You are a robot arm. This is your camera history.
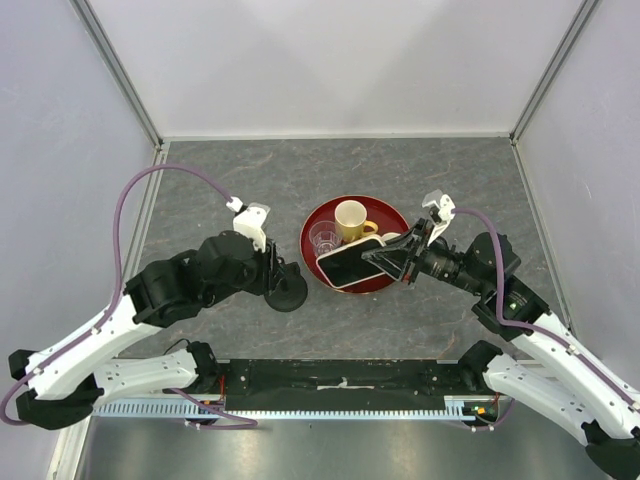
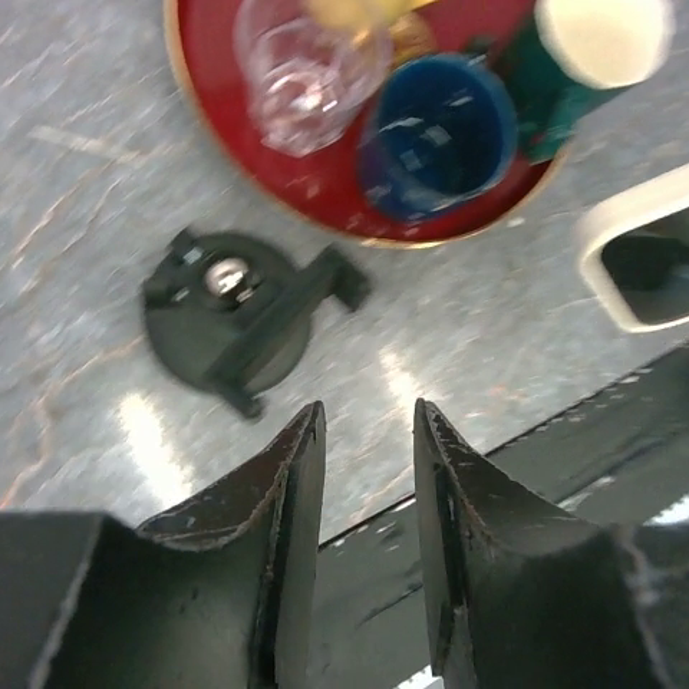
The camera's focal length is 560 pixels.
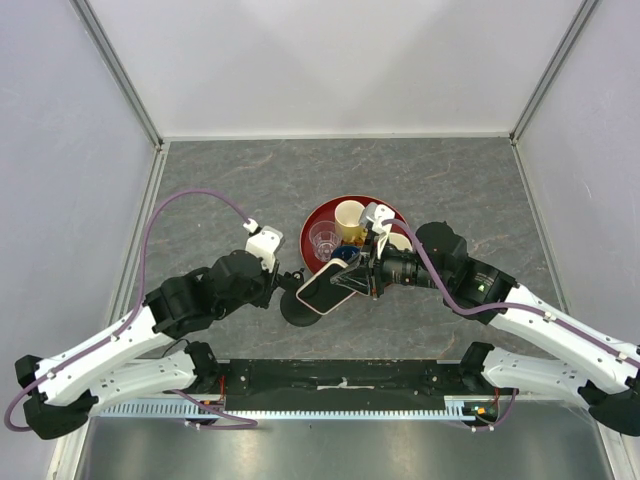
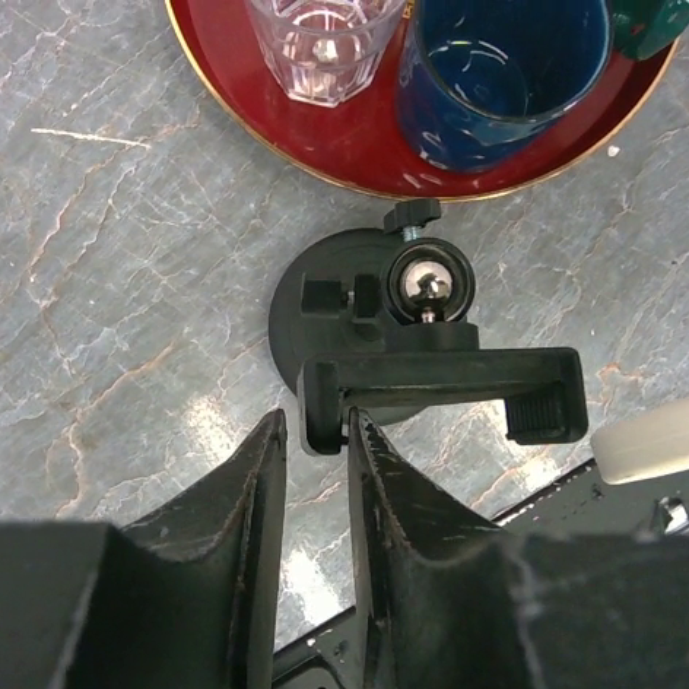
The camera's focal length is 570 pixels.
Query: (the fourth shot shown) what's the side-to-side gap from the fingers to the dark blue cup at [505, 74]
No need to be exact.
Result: right 11 centimeters
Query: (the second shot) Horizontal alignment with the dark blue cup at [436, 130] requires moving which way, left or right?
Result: right
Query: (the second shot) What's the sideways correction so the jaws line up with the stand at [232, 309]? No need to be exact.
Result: left 9 centimeters
